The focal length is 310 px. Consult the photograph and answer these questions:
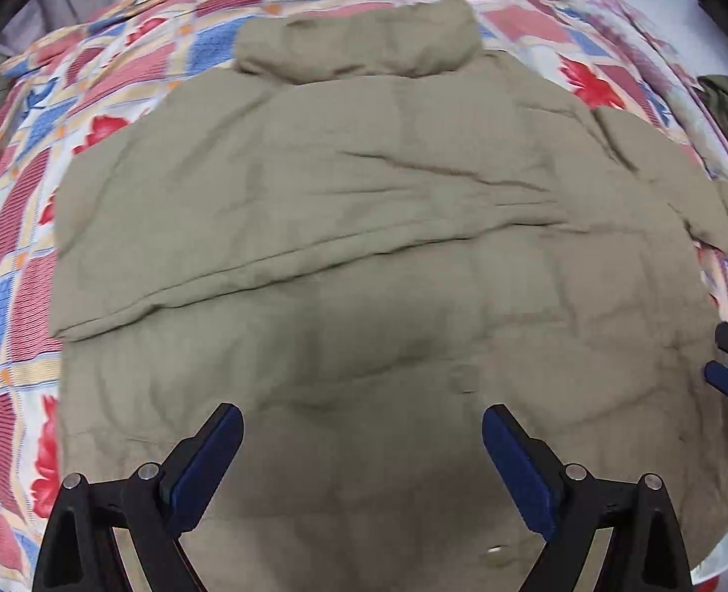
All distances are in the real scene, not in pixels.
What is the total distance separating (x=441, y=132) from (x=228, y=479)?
0.238 meters

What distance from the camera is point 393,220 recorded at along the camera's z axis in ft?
0.527

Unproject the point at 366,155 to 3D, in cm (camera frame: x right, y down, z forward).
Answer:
(0.1, -8.1, 16.6)

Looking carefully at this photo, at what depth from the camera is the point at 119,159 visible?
0.158 m

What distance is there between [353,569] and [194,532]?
87 mm

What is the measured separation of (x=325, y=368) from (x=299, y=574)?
4.32 inches

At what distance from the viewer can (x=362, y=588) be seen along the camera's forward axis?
0.102 m

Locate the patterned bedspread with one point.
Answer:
[3, 288]

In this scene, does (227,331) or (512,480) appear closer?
(512,480)

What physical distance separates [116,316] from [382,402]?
15.7 centimetres

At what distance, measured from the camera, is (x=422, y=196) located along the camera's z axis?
167 millimetres

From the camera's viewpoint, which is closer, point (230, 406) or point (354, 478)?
point (230, 406)

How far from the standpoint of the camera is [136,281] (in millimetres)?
145

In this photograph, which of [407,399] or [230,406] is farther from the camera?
[407,399]

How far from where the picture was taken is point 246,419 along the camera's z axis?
5.38 inches

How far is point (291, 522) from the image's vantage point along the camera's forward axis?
0.116 meters

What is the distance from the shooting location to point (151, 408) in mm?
130

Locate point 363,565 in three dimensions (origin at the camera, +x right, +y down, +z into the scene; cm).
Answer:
(0.0, 12.9, 10.7)
